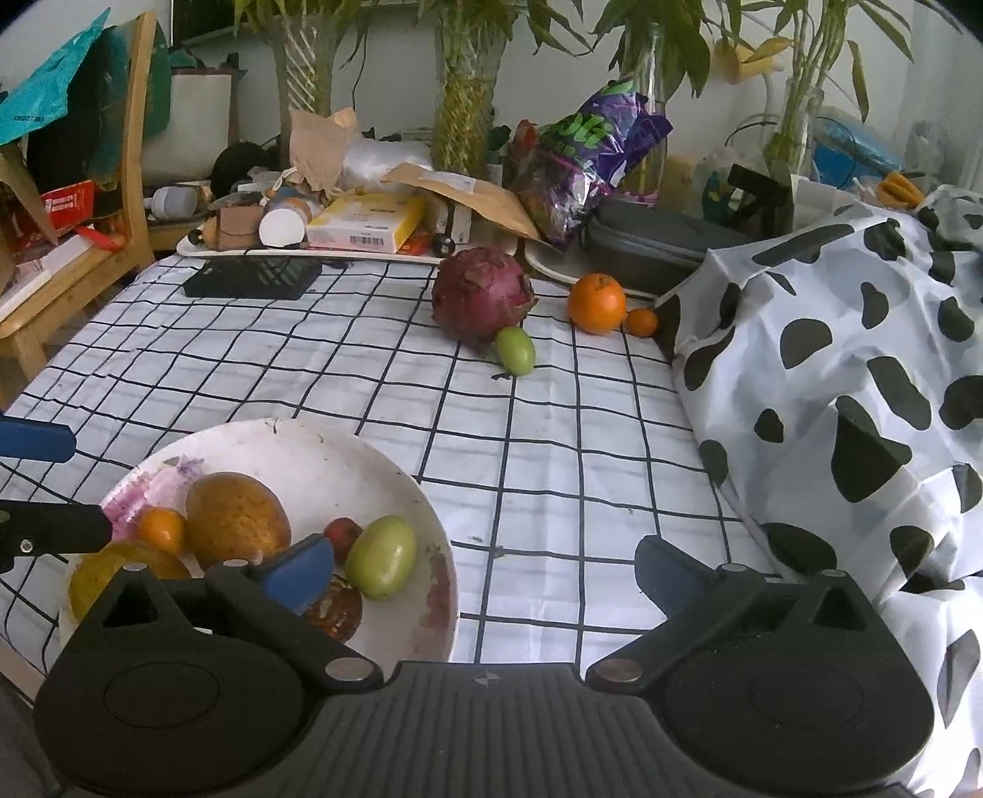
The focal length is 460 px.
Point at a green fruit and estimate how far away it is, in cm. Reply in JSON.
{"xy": [380, 561], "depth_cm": 18.9}
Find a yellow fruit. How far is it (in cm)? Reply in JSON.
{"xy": [237, 519], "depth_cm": 18.1}
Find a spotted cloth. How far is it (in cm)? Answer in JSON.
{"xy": [827, 350], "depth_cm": 27.7}
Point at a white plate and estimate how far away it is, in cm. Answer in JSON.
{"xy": [322, 472], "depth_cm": 24.0}
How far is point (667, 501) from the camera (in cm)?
26.5
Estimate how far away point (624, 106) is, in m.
0.389
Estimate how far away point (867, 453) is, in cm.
19.9
